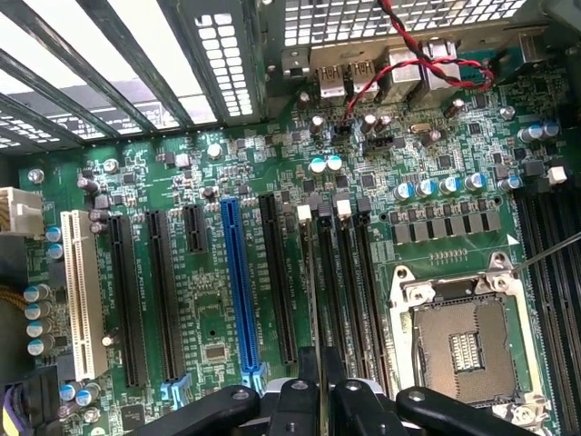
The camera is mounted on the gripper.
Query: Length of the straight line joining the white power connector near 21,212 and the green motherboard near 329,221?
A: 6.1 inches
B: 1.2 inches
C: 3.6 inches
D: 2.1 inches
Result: A: 6.1 inches
